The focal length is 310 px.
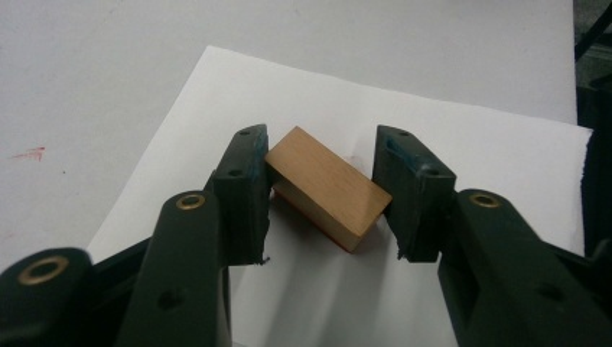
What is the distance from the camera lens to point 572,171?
111 mm

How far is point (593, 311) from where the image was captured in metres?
0.046

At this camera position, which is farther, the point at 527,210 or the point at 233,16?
the point at 233,16

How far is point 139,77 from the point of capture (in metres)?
0.134

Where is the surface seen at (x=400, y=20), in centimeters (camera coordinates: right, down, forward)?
(4.4, -7.1, 14.5)

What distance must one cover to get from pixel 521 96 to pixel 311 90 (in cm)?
8.5

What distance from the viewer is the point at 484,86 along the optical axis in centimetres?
12.8

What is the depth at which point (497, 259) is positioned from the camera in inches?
2.18

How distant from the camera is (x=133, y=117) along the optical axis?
0.410 ft

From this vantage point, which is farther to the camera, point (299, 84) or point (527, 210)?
point (299, 84)

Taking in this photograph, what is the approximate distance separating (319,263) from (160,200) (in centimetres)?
5.9

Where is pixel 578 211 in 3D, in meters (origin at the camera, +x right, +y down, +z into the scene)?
(0.091, 0.013, 0.104)

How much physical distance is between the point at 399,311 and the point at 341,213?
0.125 ft

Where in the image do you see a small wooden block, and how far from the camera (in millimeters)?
[326, 187], 83 millimeters

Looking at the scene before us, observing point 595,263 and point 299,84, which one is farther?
point 299,84

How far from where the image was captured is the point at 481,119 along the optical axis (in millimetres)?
121

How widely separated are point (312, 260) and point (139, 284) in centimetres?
5.7

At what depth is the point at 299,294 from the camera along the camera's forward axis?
96mm
